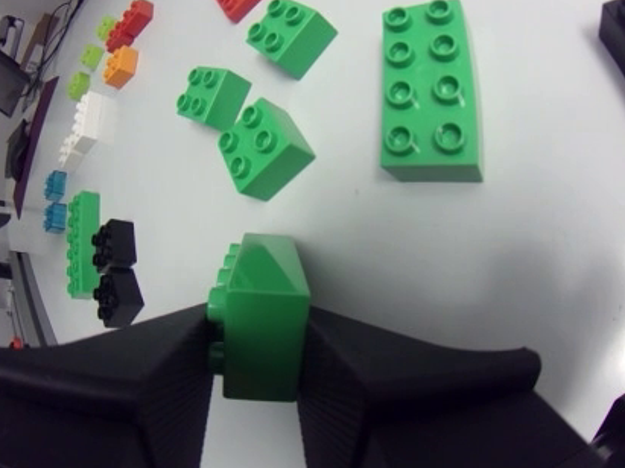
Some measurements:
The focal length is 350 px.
At what distance from the camera does pixel (26, 195) appear (cm)?

56.0 centimeters

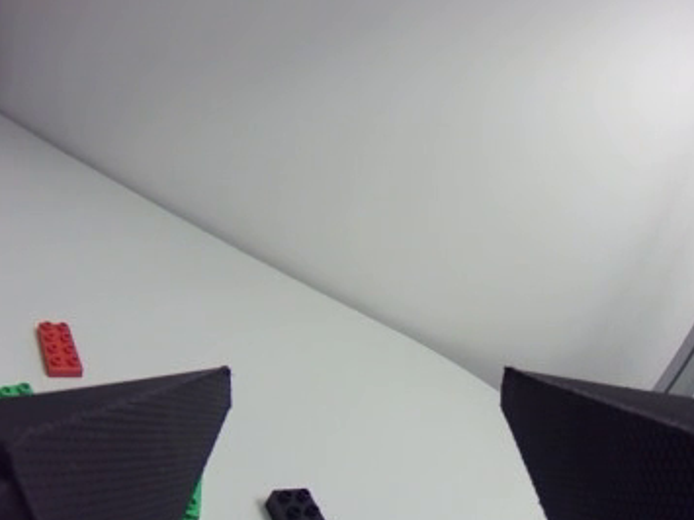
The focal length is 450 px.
At what distance from the camera does pixel (280, 16) appear (cm)?

71.2 centimeters

